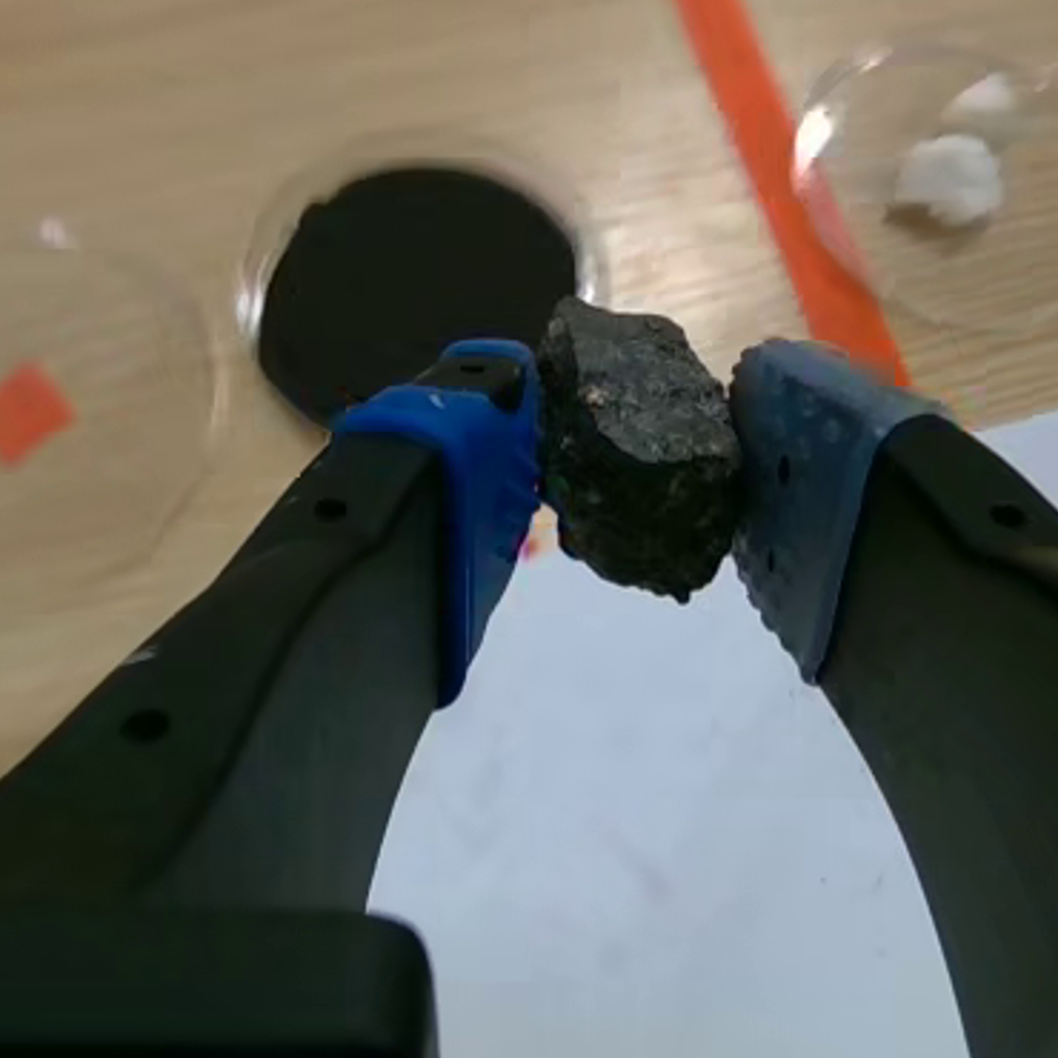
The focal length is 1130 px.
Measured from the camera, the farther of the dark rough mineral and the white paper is the white paper.
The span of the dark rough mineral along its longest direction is 40 millimeters.
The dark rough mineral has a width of 26 millimeters.
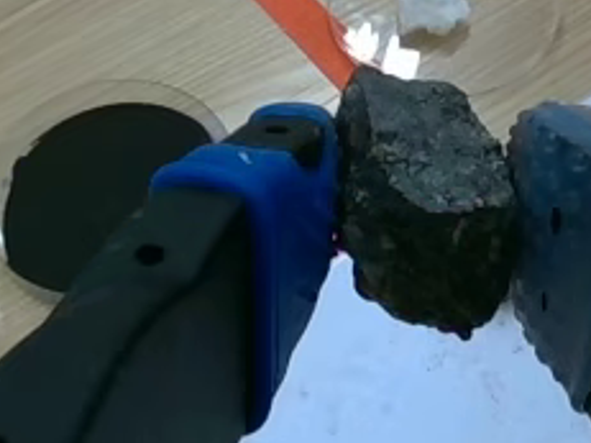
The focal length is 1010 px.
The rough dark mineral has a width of 25 millimeters.
